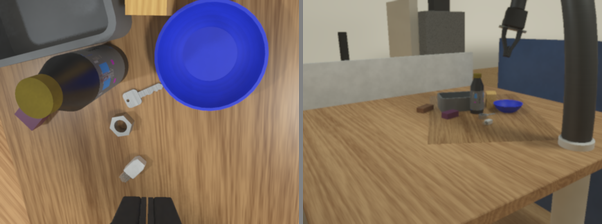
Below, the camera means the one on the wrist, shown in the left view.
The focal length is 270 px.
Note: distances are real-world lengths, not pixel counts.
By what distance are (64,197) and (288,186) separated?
0.309m

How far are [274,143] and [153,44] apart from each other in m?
0.179

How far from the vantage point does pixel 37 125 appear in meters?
0.358

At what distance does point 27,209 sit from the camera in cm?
43.4

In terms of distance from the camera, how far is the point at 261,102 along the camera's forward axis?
0.969 ft

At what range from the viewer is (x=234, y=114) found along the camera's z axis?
1.006 ft

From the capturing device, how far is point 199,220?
0.365 metres

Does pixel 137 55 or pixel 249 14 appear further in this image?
pixel 137 55

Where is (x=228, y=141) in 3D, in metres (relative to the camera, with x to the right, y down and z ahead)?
(0.094, 0.035, 0.319)

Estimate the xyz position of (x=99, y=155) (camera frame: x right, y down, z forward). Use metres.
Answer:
(-0.069, 0.060, 0.367)

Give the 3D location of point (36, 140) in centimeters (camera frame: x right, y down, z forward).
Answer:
(-16.2, 4.1, 38.3)

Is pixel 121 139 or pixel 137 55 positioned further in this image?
pixel 121 139

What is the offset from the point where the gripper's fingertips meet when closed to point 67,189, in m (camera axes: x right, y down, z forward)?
(-0.121, 0.066, 0.280)

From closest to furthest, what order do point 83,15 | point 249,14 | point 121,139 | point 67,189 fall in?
point 249,14 < point 83,15 < point 121,139 < point 67,189

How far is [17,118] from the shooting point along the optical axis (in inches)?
14.88

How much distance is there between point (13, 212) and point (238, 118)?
388mm

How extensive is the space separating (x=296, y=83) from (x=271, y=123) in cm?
5.0

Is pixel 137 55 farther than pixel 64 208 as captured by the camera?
No

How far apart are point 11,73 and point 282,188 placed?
1.229ft

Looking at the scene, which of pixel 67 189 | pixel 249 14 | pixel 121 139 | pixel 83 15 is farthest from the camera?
pixel 67 189

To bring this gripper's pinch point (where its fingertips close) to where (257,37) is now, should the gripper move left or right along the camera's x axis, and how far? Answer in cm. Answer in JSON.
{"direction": "right", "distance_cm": 10.3}

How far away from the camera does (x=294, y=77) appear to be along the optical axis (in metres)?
0.280

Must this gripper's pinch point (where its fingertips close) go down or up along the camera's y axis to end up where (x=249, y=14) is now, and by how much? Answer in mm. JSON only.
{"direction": "up", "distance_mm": 137}

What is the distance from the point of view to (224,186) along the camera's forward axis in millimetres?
339

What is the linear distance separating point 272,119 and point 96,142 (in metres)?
0.220

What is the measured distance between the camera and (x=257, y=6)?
26.6cm

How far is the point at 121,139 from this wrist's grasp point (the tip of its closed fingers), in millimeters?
234
